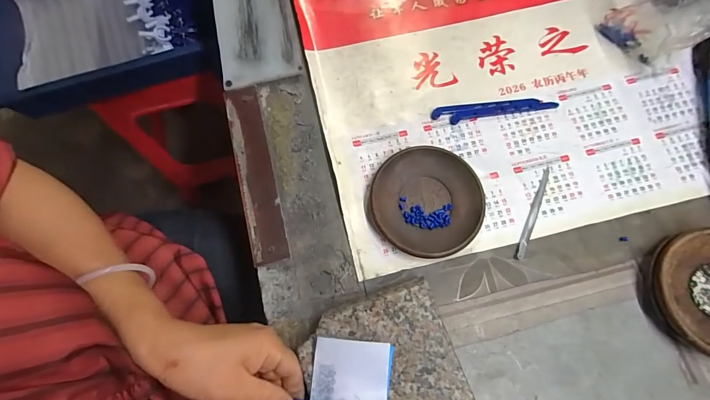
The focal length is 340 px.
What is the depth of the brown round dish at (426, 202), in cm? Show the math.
Edge pixels: (367, 201), (485, 201)
Physical span across the view: about 12.2 cm
Apparent span = 485 - 367 = 118 px
Depth = focal length * physical span / apparent span = 340 * 12.2 / 118 = 35.2 cm
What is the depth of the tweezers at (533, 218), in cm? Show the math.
Edge pixels: (548, 167), (518, 259)
Physical span across the view: about 10.1 cm
Apparent span = sqrt((548 - 518)^2 + (259 - 167)^2) = 97 px
Depth = focal length * physical span / apparent span = 340 * 10.1 / 97 = 35.4 cm
